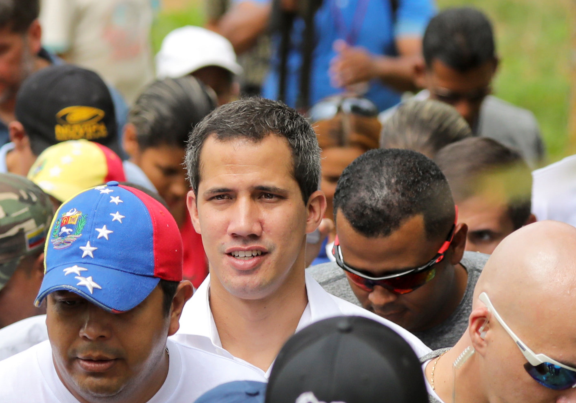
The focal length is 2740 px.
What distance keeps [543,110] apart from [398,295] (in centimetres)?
1812

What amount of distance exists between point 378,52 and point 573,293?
9.24 meters

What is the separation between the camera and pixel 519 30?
31453mm

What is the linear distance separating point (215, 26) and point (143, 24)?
1339 millimetres

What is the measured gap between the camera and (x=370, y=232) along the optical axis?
762 centimetres

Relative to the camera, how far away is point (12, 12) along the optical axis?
11581 mm

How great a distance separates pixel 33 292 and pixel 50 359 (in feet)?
7.76

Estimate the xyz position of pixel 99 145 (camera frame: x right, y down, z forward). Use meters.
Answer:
(-0.68, -0.20, 9.95)

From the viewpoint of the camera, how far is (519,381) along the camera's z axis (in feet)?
19.7

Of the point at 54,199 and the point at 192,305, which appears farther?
the point at 54,199

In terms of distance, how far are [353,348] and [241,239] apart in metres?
2.58

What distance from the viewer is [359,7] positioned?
15.1 meters

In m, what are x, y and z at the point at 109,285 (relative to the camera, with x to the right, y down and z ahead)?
(-0.40, 0.19, 6.13)

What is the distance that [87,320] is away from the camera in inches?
241

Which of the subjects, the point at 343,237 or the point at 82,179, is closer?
the point at 343,237

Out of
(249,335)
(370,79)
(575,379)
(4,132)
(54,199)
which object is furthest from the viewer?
(370,79)

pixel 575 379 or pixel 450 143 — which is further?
pixel 450 143

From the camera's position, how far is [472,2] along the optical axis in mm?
33472

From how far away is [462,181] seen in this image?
9217 millimetres

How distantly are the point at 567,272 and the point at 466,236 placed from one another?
2.33 metres

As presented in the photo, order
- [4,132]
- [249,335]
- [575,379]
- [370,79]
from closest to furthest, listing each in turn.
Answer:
1. [575,379]
2. [249,335]
3. [4,132]
4. [370,79]

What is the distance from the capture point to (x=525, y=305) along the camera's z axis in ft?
19.8

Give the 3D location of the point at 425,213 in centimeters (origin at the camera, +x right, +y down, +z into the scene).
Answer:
(38, 3, 761)
